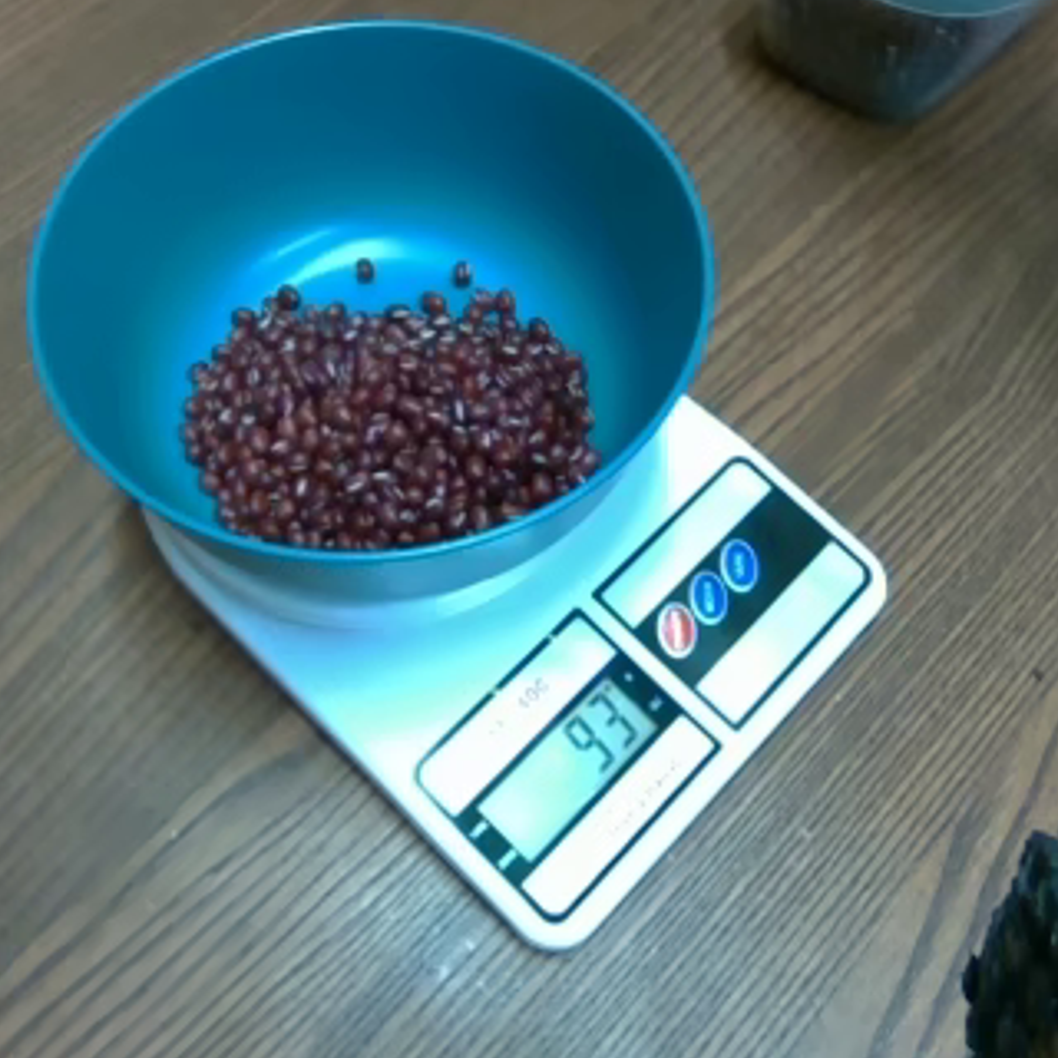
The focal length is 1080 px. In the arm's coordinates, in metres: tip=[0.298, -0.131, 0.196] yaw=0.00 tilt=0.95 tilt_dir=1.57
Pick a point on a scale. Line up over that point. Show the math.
Scale: at (550, 702)
Where the gripper would land: (492, 1045)
Gap right in the image ~ 0.015 m
Gap up in the image ~ 0.085 m
Image right, in the arm's axes = (cos(yaw), sin(yaw)) = (cos(0.00), sin(0.00)) = (1.000, 0.000)
Image up, in the arm's axes = (-sin(yaw), cos(yaw)) = (0.000, 1.000)
Move = gap right * image right + gap up * image up = 0.015 * (1.000, 0.000) + 0.085 * (0.000, 1.000) = (0.015, 0.085) m
New position = tip + move = (0.298, -0.131) + (0.015, 0.085) = (0.313, -0.046) m
Length of the move = sqrt(0.015**2 + 0.085**2) = 0.086 m
Lined up to begin with (within 0.02 m)? 0.086 >= 0.02, so no
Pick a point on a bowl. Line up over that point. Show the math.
Bowl: at (405, 143)
Where the gripper would land: (492, 1045)
Gap right in the image ~ -0.028 m
Gap up in the image ~ 0.244 m
Image right, in the arm's axes = (cos(yaw), sin(yaw)) = (cos(0.00), sin(0.00)) = (1.000, 0.000)
Image up, in the arm's axes = (-sin(yaw), cos(yaw)) = (0.000, 1.000)
Move = gap right * image right + gap up * image up = -0.028 * (1.000, 0.000) + 0.244 * (0.000, 1.000) = (-0.028, 0.244) m
New position = tip + move = (0.298, -0.131) + (-0.028, 0.244) = (0.270, 0.113) m
Length of the move = sqrt((-0.028)**2 + 0.244**2) = 0.246 m
Lined up to begin with (within 0.02 m)? 0.246 >= 0.02, so no
